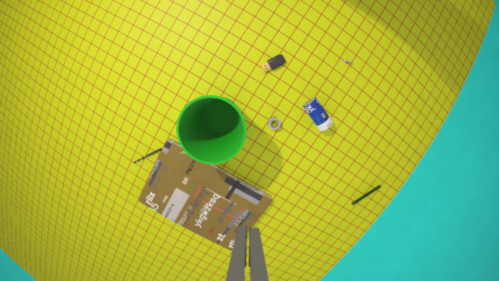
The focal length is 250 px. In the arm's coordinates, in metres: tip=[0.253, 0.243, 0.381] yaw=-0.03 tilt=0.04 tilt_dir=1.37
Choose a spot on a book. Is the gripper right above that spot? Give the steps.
Book: at (202, 196)
Spot straight below the gripper: (248, 119)
Error right in the picture ~ -0.080 m
Error up in the picture ~ -0.135 m
Picture right, in the arm's axes = (cos(yaw), sin(yaw)) = (cos(-0.03), sin(-0.03)) = (1.000, -0.030)
Picture up, in the arm's axes = (-sin(yaw), cos(yaw)) = (0.030, 1.000)
Move = error right * picture right + error up * picture up = -0.080 * (1.000, -0.030) + (-0.135) * (0.030, 1.000) = (-0.084, -0.133) m
New position = tip + move = (0.253, 0.243) + (-0.084, -0.133) = (0.169, 0.110) m
Distance to move = sqrt((-0.084)**2 + (-0.133)**2) = 0.157 m
Lined up (within 0.02 m)? 0.157 >= 0.02, so no
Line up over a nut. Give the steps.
Nut: at (276, 126)
Spot straight below the gripper: (248, 119)
Error right in the picture ~ 0.044 m
Error up in the picture ~ -0.010 m
Picture right, in the arm's axes = (cos(yaw), sin(yaw)) = (cos(-0.03), sin(-0.03)) = (1.000, -0.030)
Picture up, in the arm's axes = (-sin(yaw), cos(yaw)) = (0.030, 1.000)
Move = error right * picture right + error up * picture up = 0.044 * (1.000, -0.030) + (-0.010) * (0.030, 1.000) = (0.044, -0.011) m
New position = tip + move = (0.253, 0.243) + (0.044, -0.011) = (0.297, 0.232) m
Distance to move = sqrt(0.044**2 + (-0.011)**2) = 0.045 m
Lined up before the move (within 0.02 m)? 0.045 >= 0.02, so no
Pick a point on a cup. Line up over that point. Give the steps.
Cup: at (211, 129)
Spot straight below the gripper: (248, 119)
Error right in the picture ~ -0.060 m
Error up in the picture ~ -0.018 m
Picture right, in the arm's axes = (cos(yaw), sin(yaw)) = (cos(-0.03), sin(-0.03)) = (1.000, -0.030)
Picture up, in the arm's axes = (-sin(yaw), cos(yaw)) = (0.030, 1.000)
Move = error right * picture right + error up * picture up = -0.060 * (1.000, -0.030) + (-0.018) * (0.030, 1.000) = (-0.061, -0.016) m
New position = tip + move = (0.253, 0.243) + (-0.061, -0.016) = (0.192, 0.227) m
Distance to move = sqrt((-0.061)**2 + (-0.016)**2) = 0.063 m
Lined up before the move (within 0.02 m)? 0.063 >= 0.02, so no
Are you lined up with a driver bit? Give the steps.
Driver bit: at (366, 194)
Spot straight below the gripper: (248, 119)
Error right in the picture ~ 0.227 m
Error up in the picture ~ -0.139 m
Picture right, in the arm's axes = (cos(yaw), sin(yaw)) = (cos(-0.03), sin(-0.03)) = (1.000, -0.030)
Picture up, in the arm's axes = (-sin(yaw), cos(yaw)) = (0.030, 1.000)
Move = error right * picture right + error up * picture up = 0.227 * (1.000, -0.030) + (-0.139) * (0.030, 1.000) = (0.223, -0.146) m
New position = tip + move = (0.253, 0.243) + (0.223, -0.146) = (0.476, 0.097) m
Distance to move = sqrt(0.223**2 + (-0.146)**2) = 0.267 m
Lined up (within 0.02 m)? 0.267 >= 0.02, so no
